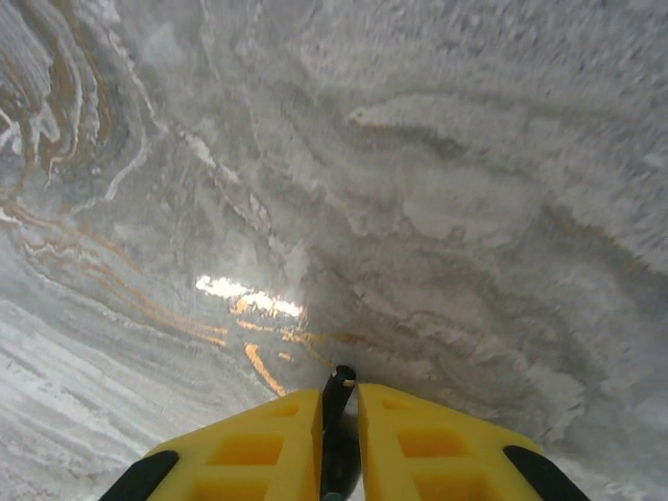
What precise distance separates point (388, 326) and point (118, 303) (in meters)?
0.072

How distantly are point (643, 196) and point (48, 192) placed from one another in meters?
0.130

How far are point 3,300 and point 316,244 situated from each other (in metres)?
0.101

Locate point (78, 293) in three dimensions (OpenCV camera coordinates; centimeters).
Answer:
(-7.0, 1.2, 11.1)

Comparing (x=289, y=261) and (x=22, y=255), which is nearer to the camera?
(x=289, y=261)

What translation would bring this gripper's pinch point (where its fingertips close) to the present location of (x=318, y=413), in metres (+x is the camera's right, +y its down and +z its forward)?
(-0.005, 0.000, -0.006)

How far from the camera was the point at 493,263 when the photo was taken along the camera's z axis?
8.0cm

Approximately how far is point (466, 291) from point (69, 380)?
0.119 meters

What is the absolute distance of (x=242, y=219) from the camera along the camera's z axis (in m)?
0.091

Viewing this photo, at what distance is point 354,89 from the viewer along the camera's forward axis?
0.076 metres

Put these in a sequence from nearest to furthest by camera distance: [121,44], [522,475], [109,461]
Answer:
1. [522,475]
2. [121,44]
3. [109,461]

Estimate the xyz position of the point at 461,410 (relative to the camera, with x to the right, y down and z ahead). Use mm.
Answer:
(29, 36, 92)

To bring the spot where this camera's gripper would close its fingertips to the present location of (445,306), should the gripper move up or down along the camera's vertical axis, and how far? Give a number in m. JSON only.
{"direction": "up", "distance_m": 0.024}

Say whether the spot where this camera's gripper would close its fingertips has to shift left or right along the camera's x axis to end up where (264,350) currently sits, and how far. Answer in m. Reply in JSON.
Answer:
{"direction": "left", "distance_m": 0.019}

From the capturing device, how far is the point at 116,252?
0.103 m

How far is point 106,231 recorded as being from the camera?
10.2 centimetres

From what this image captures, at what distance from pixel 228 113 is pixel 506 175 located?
5.6cm

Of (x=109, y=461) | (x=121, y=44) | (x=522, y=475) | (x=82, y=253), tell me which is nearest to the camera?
(x=522, y=475)

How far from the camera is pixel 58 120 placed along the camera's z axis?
0.095 meters

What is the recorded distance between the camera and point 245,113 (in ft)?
0.272

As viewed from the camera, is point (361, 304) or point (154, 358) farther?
point (154, 358)

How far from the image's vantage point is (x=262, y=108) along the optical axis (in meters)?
0.082

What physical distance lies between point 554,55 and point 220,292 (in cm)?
8.3

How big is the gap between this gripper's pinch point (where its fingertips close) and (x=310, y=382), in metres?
0.010

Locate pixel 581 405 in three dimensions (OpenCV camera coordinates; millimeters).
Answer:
(51, 32, 84)

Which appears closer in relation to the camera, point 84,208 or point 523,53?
point 523,53

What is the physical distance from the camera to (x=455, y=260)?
0.081 m
